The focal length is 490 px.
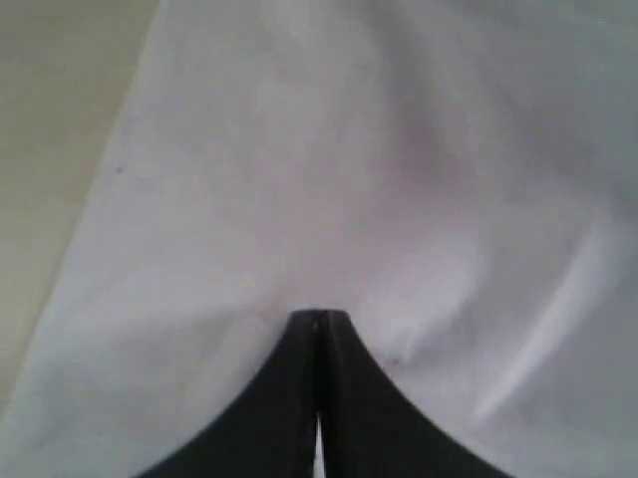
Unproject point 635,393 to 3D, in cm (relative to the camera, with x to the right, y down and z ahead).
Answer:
(7.9, 4.4, 12.3)

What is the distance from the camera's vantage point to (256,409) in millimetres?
75

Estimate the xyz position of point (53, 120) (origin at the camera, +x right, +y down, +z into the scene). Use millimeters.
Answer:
(-82, -30, 154)

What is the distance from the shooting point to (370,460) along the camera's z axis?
0.061 metres

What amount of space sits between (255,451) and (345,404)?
0.018m

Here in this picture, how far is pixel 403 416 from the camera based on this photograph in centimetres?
7.4

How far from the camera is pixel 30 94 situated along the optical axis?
0.155 meters

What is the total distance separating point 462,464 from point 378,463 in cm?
1.0

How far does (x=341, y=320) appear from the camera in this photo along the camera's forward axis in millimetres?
109

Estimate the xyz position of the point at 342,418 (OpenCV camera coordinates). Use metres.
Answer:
(0.004, 0.030, 0.073)

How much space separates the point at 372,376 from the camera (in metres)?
0.086

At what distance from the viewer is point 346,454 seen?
6.3cm

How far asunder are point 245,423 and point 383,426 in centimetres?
2.0

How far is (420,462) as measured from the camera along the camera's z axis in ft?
0.200

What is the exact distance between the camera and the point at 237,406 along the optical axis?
7.6cm
